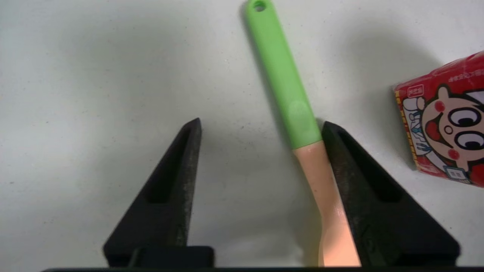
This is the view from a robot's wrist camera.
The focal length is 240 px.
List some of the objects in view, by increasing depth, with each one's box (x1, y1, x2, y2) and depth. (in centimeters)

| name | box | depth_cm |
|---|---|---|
| red box | [394, 51, 484, 187] | 9.7 |
| green and orange spatula | [246, 0, 360, 267] | 12.3 |

